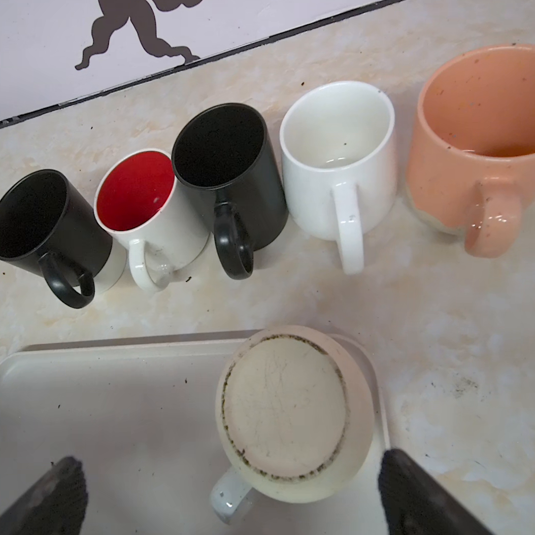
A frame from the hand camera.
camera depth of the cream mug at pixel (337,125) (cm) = 29.4
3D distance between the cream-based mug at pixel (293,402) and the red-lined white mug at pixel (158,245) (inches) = 7.0
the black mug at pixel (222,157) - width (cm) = 7.0
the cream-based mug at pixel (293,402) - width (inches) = 3.1
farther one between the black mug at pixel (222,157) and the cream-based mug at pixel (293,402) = black mug
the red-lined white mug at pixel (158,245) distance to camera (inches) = 11.8
